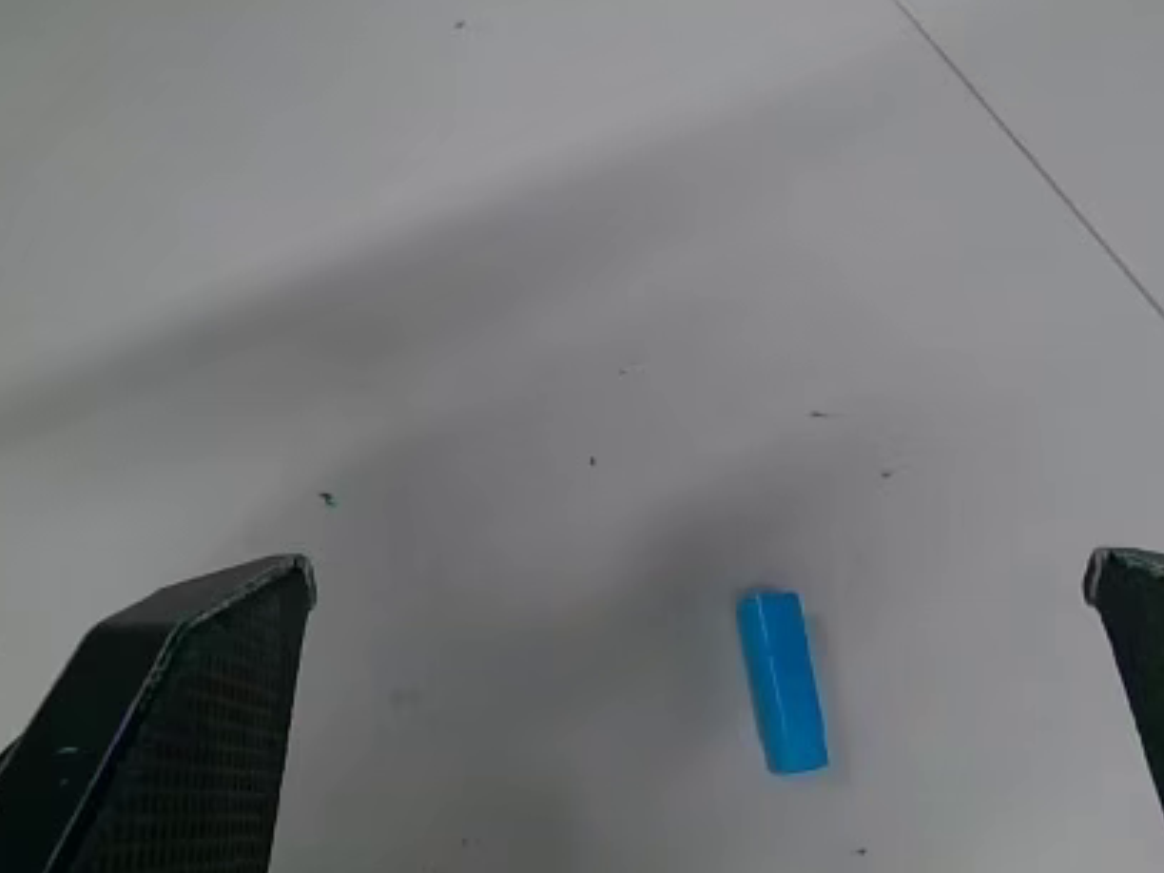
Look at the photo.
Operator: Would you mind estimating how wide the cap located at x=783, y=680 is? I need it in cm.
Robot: 1.2
